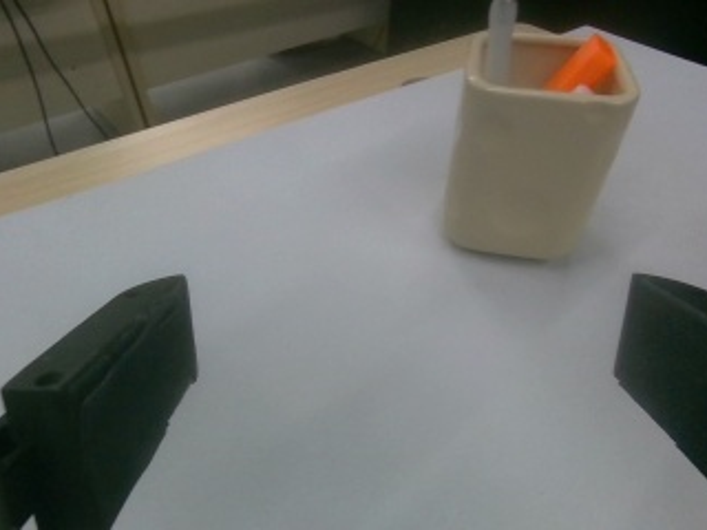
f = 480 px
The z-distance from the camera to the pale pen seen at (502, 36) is 21 centimeters.
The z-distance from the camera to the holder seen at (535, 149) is 23 centimeters.
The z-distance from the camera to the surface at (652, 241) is 31 centimeters.
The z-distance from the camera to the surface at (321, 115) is 42 centimeters.
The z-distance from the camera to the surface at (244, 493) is 20 centimeters.
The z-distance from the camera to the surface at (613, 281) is 28 centimeters.
